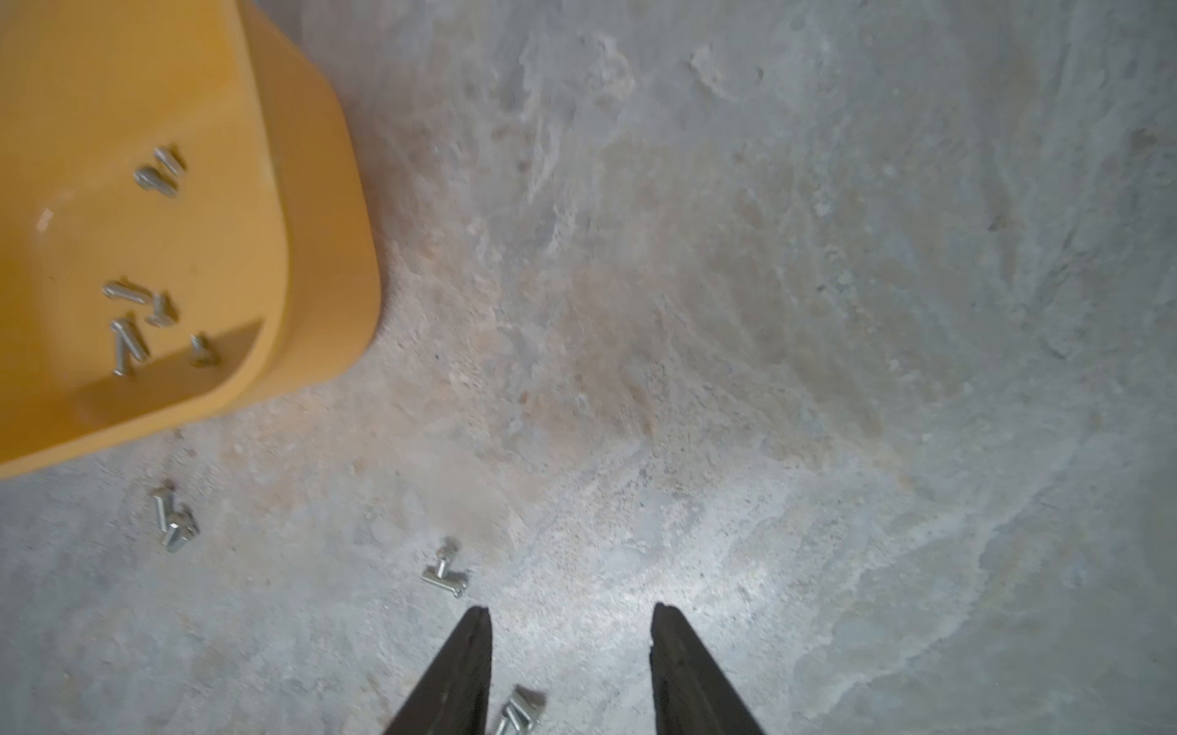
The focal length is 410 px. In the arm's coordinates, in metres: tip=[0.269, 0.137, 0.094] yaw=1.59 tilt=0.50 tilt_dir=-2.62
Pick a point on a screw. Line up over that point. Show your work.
Screw: pixel (116, 289)
Spot straight below the gripper: (624, 509)
Offset right in the picture ≈ -0.285 m
Offset up in the picture ≈ 0.097 m
Picture right, in the arm's axes = (cos(yaw), sin(yaw)) = (cos(1.59), sin(1.59)) = (-0.019, 1.000)
Picture up, in the arm's axes = (-sin(yaw), cos(yaw)) = (-1.000, -0.019)
Move = offset right × picture right + offset up × picture up = -0.285 × (-0.019, 1.000) + 0.097 × (-1.000, -0.019) = (-0.092, -0.287) m
Goal = tip + move = (0.269, 0.137) + (-0.092, -0.287) = (0.177, -0.150) m
Distance to move = √((-0.092)² + (-0.287)²) = 0.301 m
Lined up before moving (within 0.02 m)? 0.301 ≥ 0.02, so no
